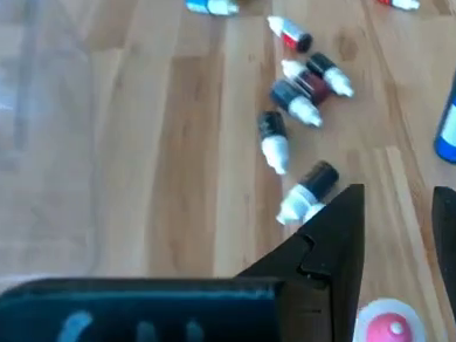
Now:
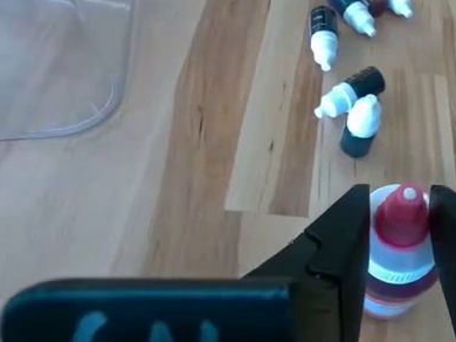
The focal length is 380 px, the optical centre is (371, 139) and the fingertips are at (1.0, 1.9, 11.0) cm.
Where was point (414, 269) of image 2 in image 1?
out of view
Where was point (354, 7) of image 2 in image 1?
[297, 102]
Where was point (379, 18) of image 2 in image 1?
[323, 103]
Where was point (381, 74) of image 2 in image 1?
[333, 167]
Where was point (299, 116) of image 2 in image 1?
[265, 224]
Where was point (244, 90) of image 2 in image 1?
[210, 214]
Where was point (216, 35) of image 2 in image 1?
[175, 164]
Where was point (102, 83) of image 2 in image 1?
[79, 239]
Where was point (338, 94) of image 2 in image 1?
[295, 198]
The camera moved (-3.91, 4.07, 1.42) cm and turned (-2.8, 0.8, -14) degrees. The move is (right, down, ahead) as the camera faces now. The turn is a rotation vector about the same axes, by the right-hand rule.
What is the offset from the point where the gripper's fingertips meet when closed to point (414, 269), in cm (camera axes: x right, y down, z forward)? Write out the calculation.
Same point in image 1: out of view, so can't triangulate
Estimated depth ≈ 10.9 cm
Right of the camera = (x - centre x) · depth / focal length = (414 - 371) · 10.9 / 380 = 1.2 cm
Down from the camera = (y - centre y) · depth / focal length = (269 - 139) · 10.9 / 380 = 3.7 cm
Offset = (right, down, depth) - fingertips = (1.2, 3.7, 10.9) - (1.0, 1.9, 11.0) = (0.2, 1.8, -0.1) cm
Is that point where the fingertips would close? maybe
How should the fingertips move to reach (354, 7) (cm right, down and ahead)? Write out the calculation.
Same point in image 1: (297, 102)
Lens distortion: small
With the camera's turn undone = (297, 102) rotated by (2.8, -0.8, 14) degrees = (305, 66)
Disparity in y = 66 - 7 = 59 px
Pixels from centre = 66 - 139 = -73 px
Depth = (focal length · move down - pixels from centre · move ahead) / disparity = (380 · 4.07 - (-73) · 1.42) / 59 = (1546.6 - (-103.66)) / 59 = 1650.26 / 59 = 28.0 cm
Right of the camera = (x - centre x) · depth / focal length = (354 - 371) · 28.0 / 380 = -1.3 cm
Down from the camera = (y - centre y) · depth / focal length = (7 - 139) · 28.0 / 380 = -9.7 cm
Offset = (right, down, depth) - fingertips = (-1.3, -9.7, 28.0) - (1.0, 1.9, 11.0) = (-2.3, -11.6, 17.0) cm
Is that point where the fingertips would close? no
